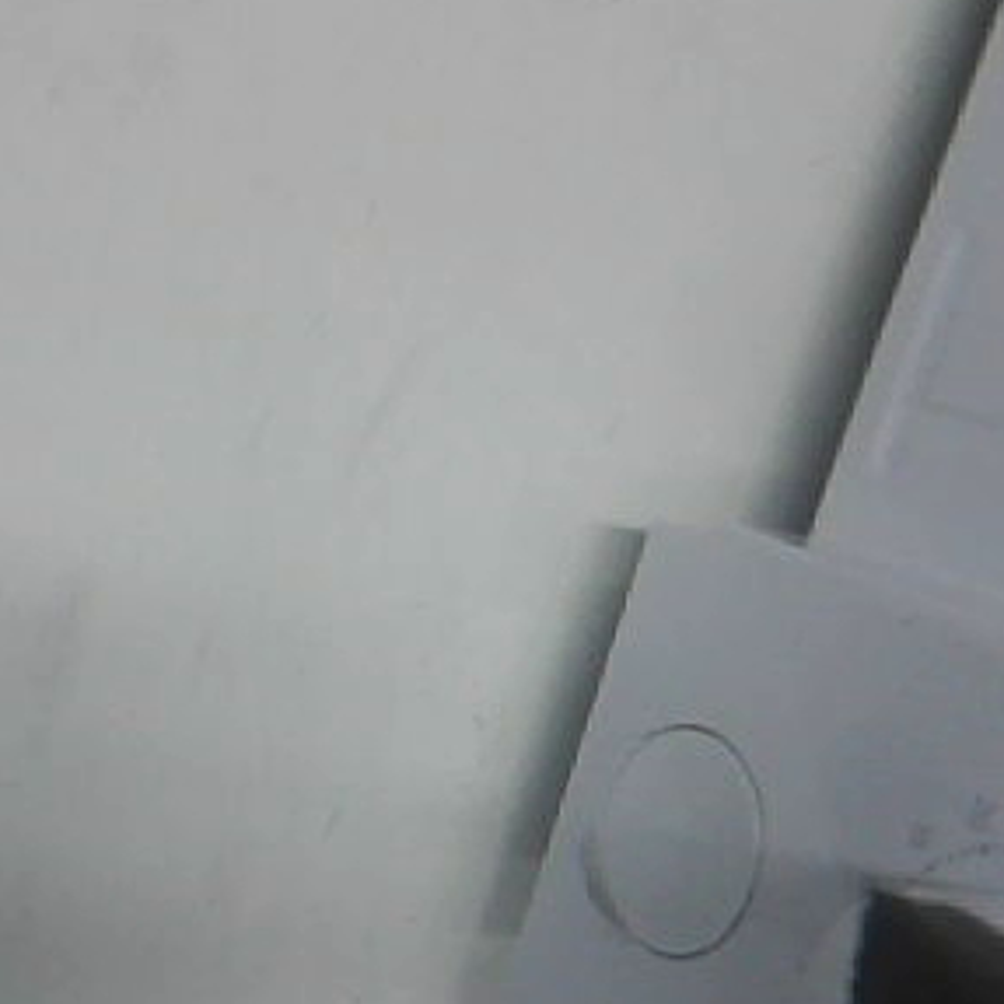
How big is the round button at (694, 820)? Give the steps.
Real size ~ 3.6 cm
Endpoints: (628, 935), (733, 753)
Size in the image = sqrt((733 - 628)**2 + (935 - 753)**2) = 210 px
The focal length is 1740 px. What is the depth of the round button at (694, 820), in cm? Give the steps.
Depth = focal length * real size / size in the image = 1740 * 3.6 / 210 = 29.8 cm
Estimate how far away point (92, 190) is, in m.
0.251
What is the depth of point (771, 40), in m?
0.295
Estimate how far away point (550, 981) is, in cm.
29.9
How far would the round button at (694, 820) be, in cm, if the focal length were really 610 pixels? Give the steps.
Depth = focal length * real size / size in the image = 610 * 3.6 / 210 = 10.5 cm
